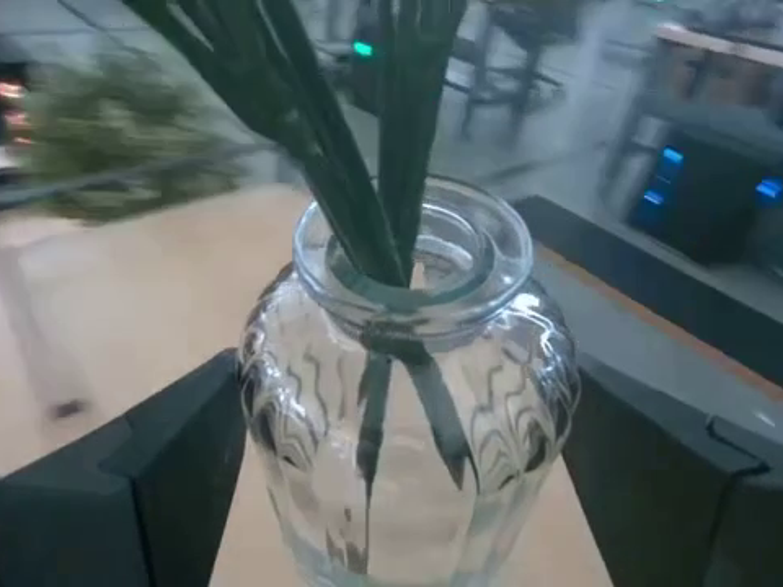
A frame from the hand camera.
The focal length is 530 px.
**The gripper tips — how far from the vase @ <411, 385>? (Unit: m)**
0.026 metres

